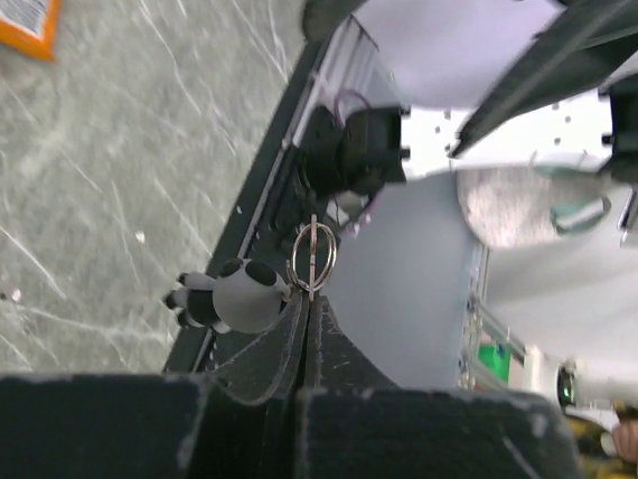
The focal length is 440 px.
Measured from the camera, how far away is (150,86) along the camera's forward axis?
43.3 centimetres

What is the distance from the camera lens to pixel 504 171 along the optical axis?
2.667 feet

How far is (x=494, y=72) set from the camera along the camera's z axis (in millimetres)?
710

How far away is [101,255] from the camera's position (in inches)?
14.91

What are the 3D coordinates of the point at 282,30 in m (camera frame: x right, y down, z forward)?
(-0.047, -0.271, 0.577)

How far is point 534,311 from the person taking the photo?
62.99 inches

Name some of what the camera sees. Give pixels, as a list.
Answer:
- key ring (311, 256)

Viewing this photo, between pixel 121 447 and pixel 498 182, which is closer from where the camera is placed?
pixel 121 447

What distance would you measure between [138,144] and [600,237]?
3.940 ft

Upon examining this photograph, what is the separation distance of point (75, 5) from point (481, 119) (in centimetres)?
41.3

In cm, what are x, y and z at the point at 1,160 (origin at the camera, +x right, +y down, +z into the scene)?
(-24.0, -6.0, 33.6)

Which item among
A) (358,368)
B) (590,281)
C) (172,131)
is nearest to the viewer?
(358,368)

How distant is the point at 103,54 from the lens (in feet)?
1.322

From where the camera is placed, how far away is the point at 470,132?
0.118 meters

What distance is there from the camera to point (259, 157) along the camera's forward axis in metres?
0.521

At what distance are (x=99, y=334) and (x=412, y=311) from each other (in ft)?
1.595

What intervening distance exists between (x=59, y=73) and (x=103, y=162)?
0.079 meters

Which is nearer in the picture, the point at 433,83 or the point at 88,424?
the point at 88,424
